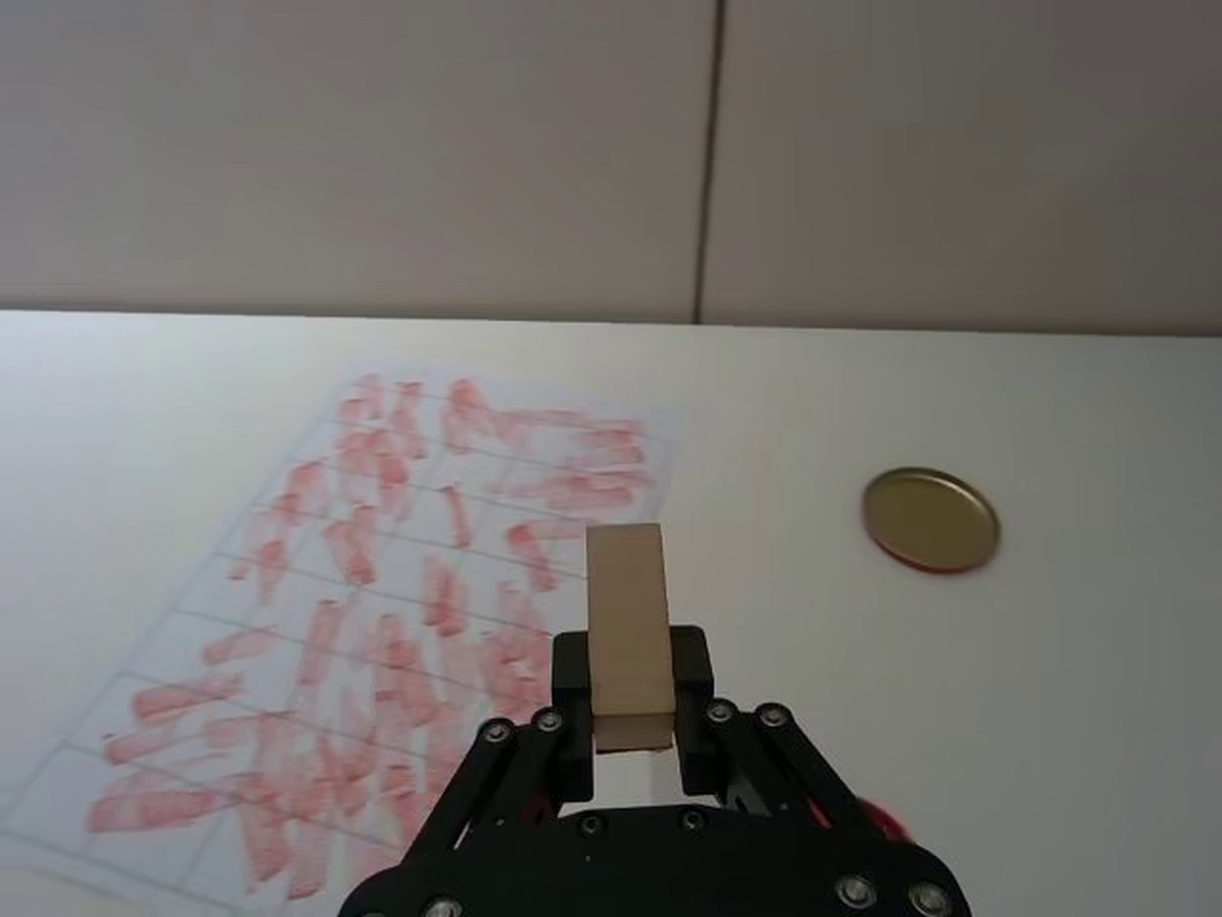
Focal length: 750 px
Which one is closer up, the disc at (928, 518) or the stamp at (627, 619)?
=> The stamp
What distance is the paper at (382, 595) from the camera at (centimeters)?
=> 34.7 centimeters
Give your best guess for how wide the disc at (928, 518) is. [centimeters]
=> 6.9 centimeters
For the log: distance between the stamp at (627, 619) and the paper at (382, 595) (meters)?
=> 0.213 meters
